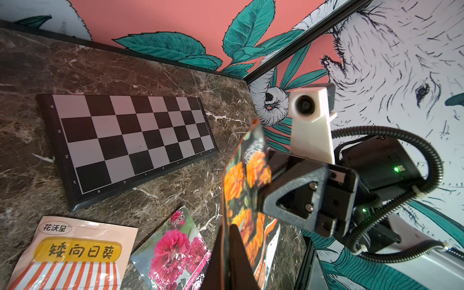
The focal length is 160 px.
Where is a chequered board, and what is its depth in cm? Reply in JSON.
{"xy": [130, 140], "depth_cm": 26.4}
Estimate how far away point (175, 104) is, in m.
0.35
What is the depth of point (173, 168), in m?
0.30
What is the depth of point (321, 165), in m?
0.14
